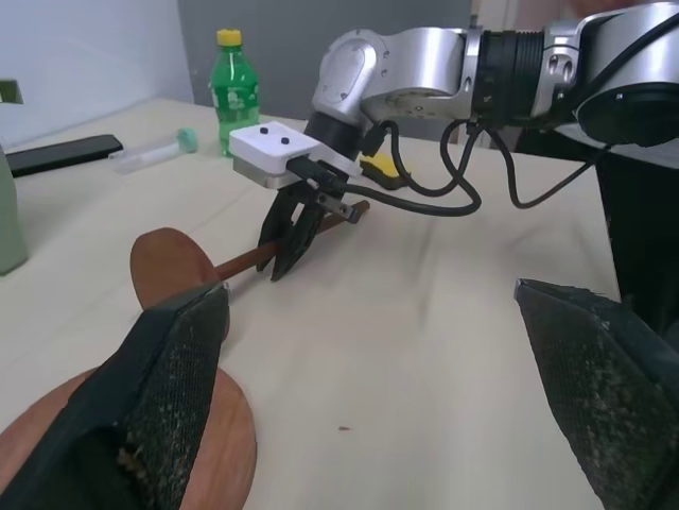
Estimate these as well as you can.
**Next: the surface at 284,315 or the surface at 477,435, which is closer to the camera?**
The surface at 477,435.

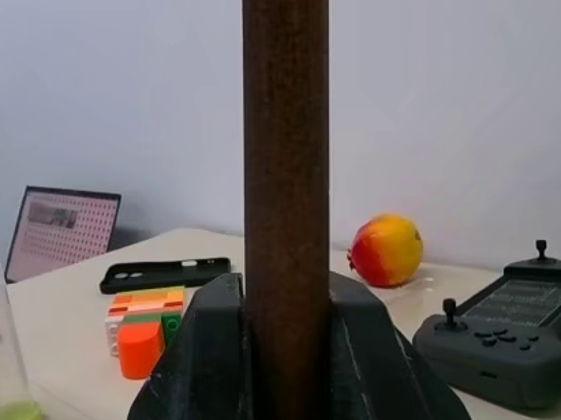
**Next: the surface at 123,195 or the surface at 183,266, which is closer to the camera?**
The surface at 183,266.

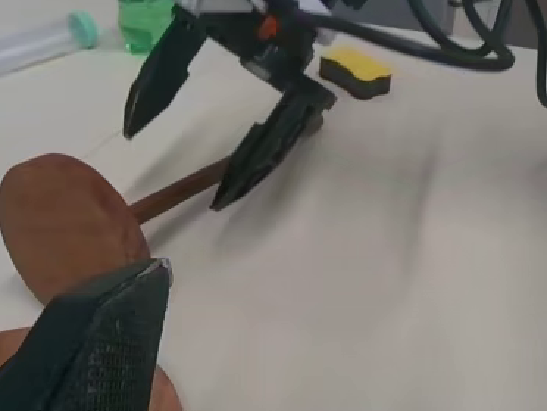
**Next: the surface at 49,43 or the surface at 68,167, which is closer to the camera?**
The surface at 68,167.

